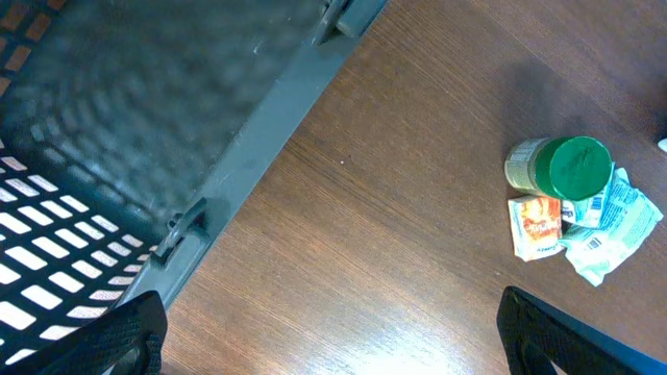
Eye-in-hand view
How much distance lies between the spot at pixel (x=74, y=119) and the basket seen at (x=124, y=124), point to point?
approx. 5.1 centimetres
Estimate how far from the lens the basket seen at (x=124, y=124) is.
approx. 35.8 centimetres
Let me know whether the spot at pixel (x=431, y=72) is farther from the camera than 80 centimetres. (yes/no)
no
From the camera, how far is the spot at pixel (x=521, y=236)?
approx. 41.0 centimetres
